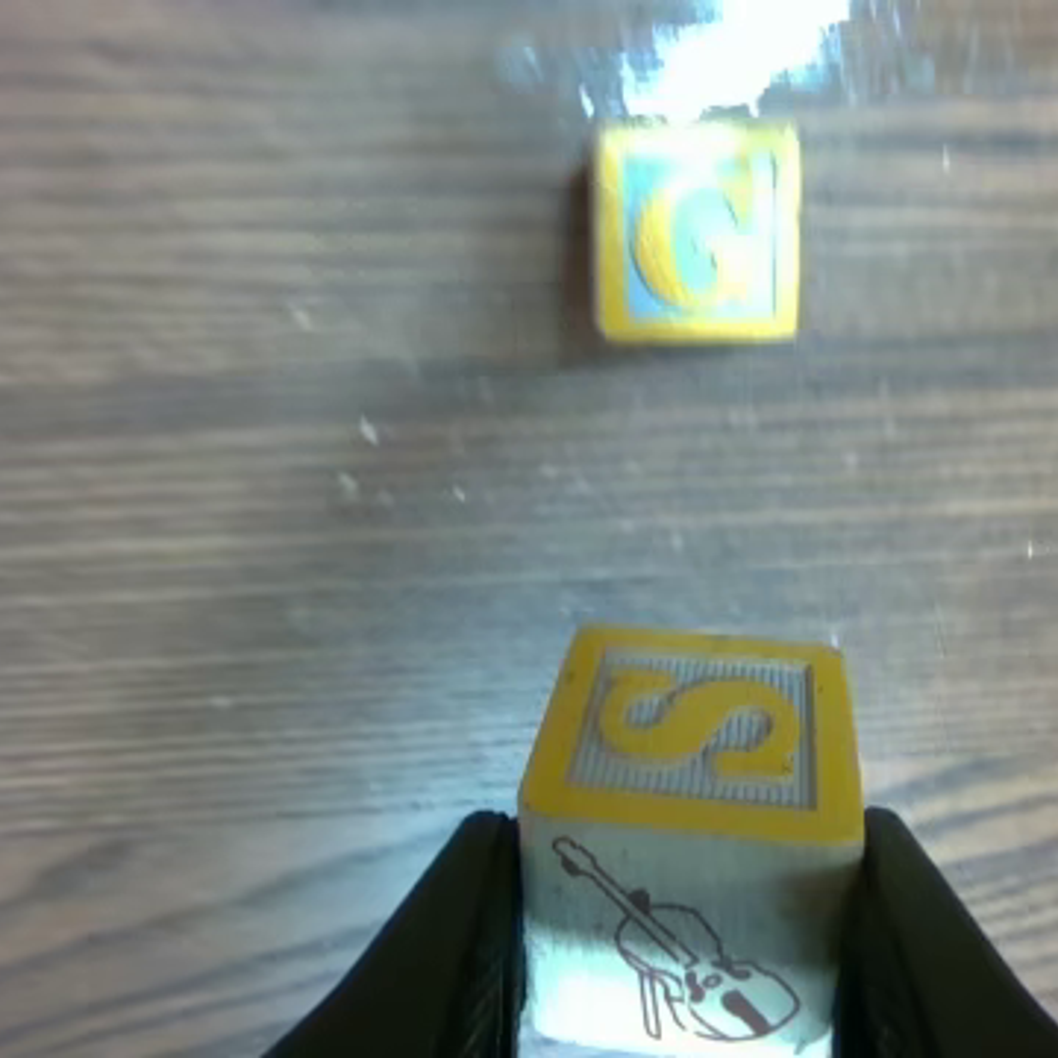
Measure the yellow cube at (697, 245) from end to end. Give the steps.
True span ≈ 3.0 cm
Endpoints: (697, 124), (697, 342)
Span in pixels = 342 - 124 = 218 px
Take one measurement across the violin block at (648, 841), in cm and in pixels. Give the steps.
True span ≈ 2.9 cm
Endpoints: (521, 841), (862, 841)
Span in pixels = 862 - 521 = 341 px
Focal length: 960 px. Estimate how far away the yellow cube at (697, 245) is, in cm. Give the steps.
Distance = focal length × true span / span in pixels = 960 × 3.0 / 218 = 13.2 cm
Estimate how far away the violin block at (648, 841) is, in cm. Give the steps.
Distance = focal length × true span / span in pixels = 960 × 2.9 / 341 = 8.2 cm
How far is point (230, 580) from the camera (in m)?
0.178
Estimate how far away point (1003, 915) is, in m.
0.216
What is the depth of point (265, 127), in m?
0.156
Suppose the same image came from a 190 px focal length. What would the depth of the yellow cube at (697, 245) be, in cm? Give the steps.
Distance = focal length × true span / span in pixels = 190 × 3.0 / 218 = 2.6 cm
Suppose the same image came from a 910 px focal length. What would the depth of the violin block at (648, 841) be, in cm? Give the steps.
Distance = focal length × true span / span in pixels = 910 × 2.9 / 341 = 7.7 cm
